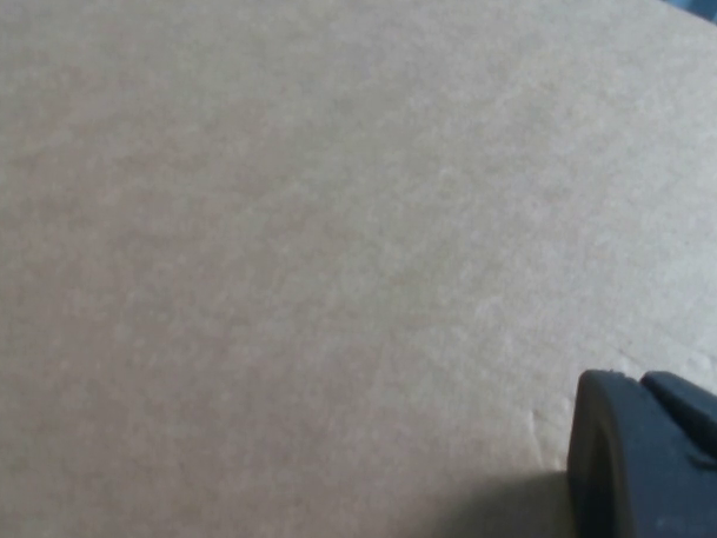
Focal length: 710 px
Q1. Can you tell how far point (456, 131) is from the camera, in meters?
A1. Roughly 0.183 meters from the viewpoint.

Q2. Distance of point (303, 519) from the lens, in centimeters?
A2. It's about 11.4 centimeters away.

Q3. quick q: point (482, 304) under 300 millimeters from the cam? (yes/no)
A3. Yes

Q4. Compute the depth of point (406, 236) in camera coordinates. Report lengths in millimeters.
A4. Point (406, 236) sits about 157 millimeters away.

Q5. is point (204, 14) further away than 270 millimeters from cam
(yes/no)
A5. No

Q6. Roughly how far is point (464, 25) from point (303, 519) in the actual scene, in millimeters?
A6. 158 millimeters or so.

